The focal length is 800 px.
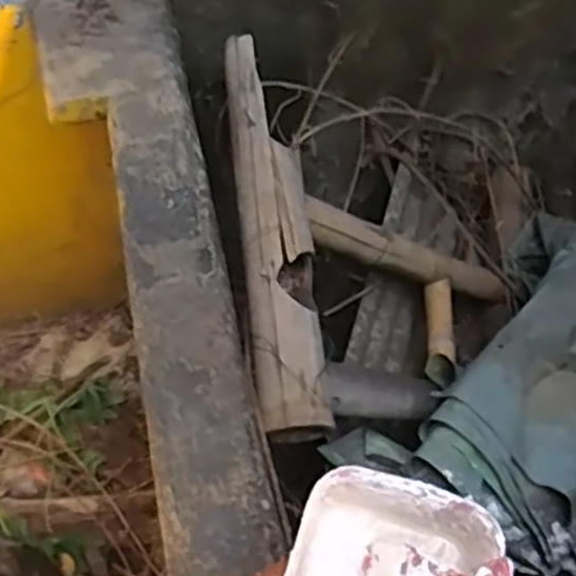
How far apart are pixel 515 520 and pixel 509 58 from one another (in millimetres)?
649

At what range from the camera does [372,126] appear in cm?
119.2

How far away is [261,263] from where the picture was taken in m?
0.840

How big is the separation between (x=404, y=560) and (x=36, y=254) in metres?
1.040

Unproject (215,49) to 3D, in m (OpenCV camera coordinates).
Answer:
(-0.095, -0.312, 1.055)

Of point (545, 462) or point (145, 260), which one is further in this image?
point (545, 462)

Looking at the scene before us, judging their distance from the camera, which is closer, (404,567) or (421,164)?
(404,567)

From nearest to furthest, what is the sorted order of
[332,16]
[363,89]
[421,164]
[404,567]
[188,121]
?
[404,567] → [188,121] → [332,16] → [363,89] → [421,164]

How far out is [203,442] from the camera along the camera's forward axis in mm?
666

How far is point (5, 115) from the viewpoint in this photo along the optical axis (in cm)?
107.6

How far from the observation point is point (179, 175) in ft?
2.624

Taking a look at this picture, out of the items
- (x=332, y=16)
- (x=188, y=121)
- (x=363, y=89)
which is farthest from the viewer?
(x=363, y=89)

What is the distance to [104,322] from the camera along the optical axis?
60.79 inches

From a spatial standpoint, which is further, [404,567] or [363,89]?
[363,89]

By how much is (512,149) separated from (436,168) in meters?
0.139

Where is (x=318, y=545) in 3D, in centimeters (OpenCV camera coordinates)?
(1.9, 15.8, 48.9)

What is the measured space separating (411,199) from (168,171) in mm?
609

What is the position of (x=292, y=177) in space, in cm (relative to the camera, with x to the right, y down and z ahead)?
(0.4, -12.3, 89.9)

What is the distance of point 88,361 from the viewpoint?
59.39 inches

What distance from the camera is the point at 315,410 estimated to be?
30.64 inches

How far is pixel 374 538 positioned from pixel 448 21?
82.4 centimetres

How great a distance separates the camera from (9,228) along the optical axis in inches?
50.55

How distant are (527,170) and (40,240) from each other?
33.36 inches
